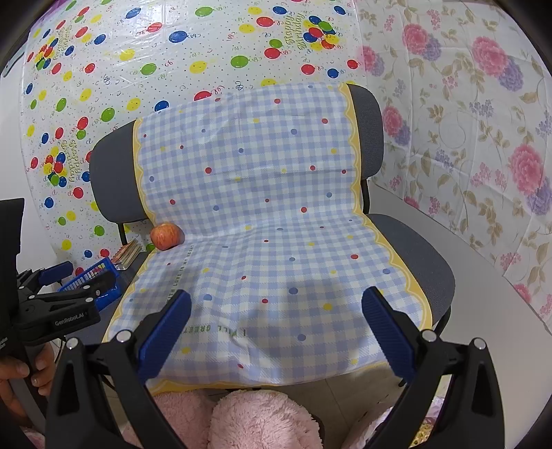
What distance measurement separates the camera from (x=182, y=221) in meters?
0.53

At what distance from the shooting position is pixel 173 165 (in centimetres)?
46.1

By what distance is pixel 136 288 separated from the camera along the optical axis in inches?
15.20

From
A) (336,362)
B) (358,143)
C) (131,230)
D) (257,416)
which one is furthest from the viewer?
(131,230)

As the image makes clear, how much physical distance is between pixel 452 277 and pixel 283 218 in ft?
1.40

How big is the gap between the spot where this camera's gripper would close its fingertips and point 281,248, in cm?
31.5

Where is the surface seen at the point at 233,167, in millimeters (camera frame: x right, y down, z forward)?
(-100, -156, 483)

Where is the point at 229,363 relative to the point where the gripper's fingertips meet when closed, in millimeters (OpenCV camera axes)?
(-61, 133, 108)

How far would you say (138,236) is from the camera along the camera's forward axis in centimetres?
64.6

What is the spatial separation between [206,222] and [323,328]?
39.5 cm

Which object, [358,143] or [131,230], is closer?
[358,143]

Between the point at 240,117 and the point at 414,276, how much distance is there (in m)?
0.50

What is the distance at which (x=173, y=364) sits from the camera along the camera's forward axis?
227 mm

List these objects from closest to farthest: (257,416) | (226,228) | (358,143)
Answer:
(257,416) → (358,143) → (226,228)

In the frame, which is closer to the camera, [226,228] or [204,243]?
[204,243]

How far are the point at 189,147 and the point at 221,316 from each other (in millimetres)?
381

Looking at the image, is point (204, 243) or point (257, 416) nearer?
point (257, 416)

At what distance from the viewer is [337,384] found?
55.5cm

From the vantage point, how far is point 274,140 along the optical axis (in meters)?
0.47

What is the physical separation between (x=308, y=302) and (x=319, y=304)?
0.057 feet

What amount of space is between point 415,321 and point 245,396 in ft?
0.88

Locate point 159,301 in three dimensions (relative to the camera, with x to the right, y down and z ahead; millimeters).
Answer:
(-218, 128, 346)

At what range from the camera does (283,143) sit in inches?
18.66

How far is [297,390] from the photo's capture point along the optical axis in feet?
1.83

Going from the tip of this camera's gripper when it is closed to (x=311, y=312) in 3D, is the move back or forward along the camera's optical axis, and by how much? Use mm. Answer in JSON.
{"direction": "forward", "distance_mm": 170}

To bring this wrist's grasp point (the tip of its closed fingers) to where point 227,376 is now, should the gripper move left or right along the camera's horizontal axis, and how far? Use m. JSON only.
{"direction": "left", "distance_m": 0.066}

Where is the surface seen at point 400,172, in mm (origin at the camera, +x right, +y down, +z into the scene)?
(443, -214, 641)
